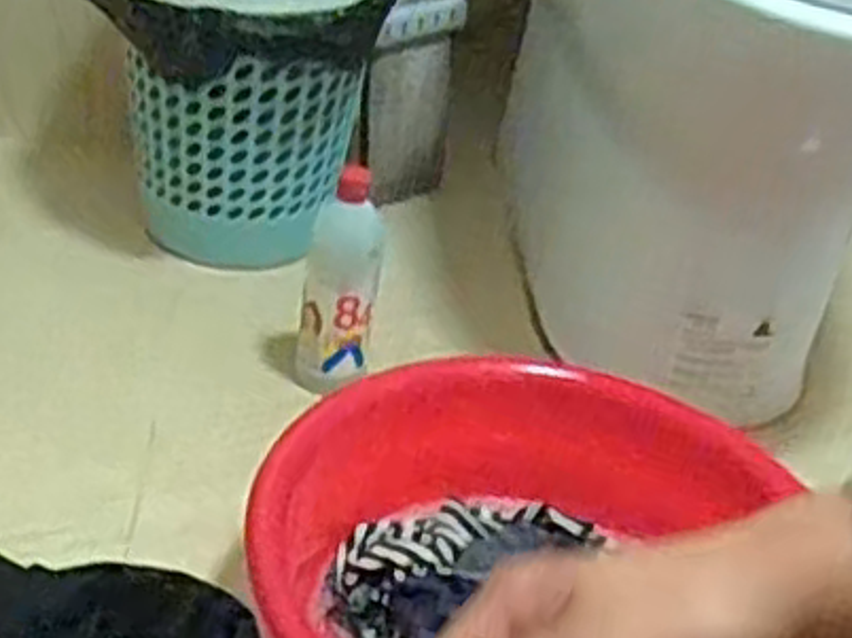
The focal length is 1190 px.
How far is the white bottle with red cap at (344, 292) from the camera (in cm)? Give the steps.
Endpoints: (359, 163), (321, 392)
Real span ~ 19.2 cm
Apparent span = sqrt((359 - 321)**2 + (392 - 163)**2) = 232 px
Depth = focal length * real span / apparent span = 1190 * 19.2 / 232 = 98.5 cm
